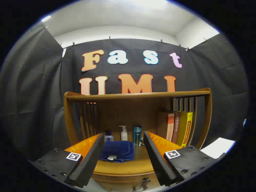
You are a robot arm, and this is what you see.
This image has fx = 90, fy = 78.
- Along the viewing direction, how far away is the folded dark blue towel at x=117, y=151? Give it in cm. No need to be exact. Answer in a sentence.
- From the look of it, the folded dark blue towel at x=117, y=151 is 36 cm from the camera.
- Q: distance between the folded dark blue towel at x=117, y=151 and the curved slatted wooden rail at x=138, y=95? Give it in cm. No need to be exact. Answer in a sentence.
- The actual distance between the folded dark blue towel at x=117, y=151 and the curved slatted wooden rail at x=138, y=95 is close to 36 cm.
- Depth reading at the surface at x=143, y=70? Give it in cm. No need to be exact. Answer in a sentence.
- In camera coordinates, the surface at x=143, y=70 has a depth of 90 cm.
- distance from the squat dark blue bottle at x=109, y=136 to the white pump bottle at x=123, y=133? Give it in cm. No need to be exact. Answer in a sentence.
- As the crow flies, the squat dark blue bottle at x=109, y=136 to the white pump bottle at x=123, y=133 is 10 cm.
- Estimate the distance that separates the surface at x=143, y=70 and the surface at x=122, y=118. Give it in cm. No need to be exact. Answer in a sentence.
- Measured point to point, the surface at x=143, y=70 and the surface at x=122, y=118 are 62 cm apart.
